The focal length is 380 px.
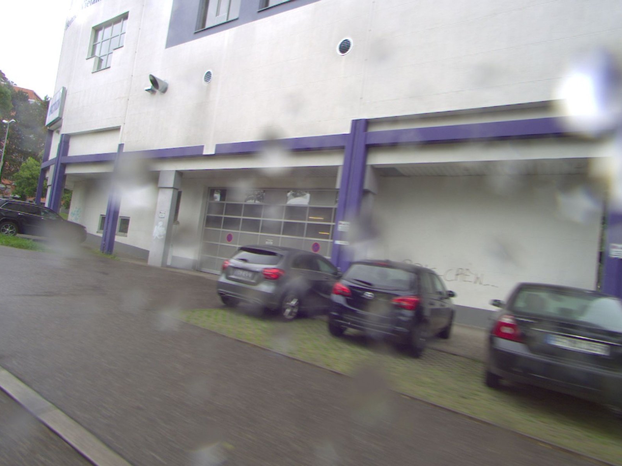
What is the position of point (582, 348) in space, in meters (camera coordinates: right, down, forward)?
(2.85, 1.17, 4.04)

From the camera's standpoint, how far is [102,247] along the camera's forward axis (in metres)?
19.7

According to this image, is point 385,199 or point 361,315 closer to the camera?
point 361,315

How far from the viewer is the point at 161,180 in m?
18.3

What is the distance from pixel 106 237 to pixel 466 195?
17299 millimetres

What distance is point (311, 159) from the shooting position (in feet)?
45.0

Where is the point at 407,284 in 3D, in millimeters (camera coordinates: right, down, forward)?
(1541, 786, 6118)

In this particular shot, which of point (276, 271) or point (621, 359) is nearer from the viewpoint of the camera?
point (621, 359)

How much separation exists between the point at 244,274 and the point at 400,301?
320 centimetres

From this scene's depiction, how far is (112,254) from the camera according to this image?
19655 millimetres

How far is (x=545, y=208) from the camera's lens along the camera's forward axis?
36.8 feet

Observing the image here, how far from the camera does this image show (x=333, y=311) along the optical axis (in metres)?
6.63

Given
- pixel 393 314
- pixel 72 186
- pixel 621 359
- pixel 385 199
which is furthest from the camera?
pixel 72 186

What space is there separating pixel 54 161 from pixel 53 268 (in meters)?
17.0

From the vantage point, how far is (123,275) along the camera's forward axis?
11816 millimetres

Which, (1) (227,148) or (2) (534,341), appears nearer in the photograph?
(2) (534,341)

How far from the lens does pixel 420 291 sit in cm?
615

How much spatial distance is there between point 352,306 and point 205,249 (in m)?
14.0

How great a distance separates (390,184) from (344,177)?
2.34 metres

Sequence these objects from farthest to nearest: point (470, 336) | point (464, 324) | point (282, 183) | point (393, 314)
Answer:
1. point (282, 183)
2. point (464, 324)
3. point (470, 336)
4. point (393, 314)

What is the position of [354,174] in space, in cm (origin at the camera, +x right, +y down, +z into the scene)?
(137, -179, 1228)

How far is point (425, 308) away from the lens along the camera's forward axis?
20.0 feet

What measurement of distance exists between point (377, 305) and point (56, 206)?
2429 centimetres
